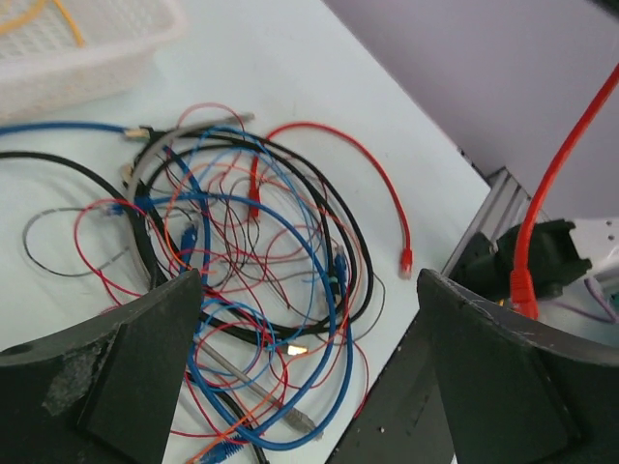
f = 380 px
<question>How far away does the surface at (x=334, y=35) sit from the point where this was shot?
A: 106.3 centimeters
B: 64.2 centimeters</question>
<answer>B</answer>
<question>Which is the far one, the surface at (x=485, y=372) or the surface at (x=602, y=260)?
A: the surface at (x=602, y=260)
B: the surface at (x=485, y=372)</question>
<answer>A</answer>
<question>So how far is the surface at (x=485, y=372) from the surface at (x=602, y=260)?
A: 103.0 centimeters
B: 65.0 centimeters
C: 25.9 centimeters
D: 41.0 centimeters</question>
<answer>D</answer>
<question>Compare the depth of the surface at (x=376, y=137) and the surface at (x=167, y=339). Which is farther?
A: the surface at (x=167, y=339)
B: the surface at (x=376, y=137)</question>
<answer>B</answer>
